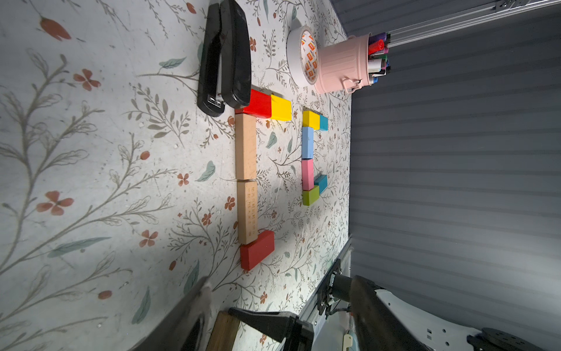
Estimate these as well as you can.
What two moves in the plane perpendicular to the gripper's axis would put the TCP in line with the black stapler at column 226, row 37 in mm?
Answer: About 50 millimetres left and 113 millimetres up.
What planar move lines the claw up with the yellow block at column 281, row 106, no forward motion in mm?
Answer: 3 millimetres right and 40 millimetres up, then it's aligned.
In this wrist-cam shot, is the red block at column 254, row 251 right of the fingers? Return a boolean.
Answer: False
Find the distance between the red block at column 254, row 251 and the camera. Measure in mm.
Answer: Somewhere near 264 millimetres.
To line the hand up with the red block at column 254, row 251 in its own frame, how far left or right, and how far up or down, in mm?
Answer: To center the red block at column 254, row 251 on the tool axis, the gripper moves 34 millimetres left and 117 millimetres down.
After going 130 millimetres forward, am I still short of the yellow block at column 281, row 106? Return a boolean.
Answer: True
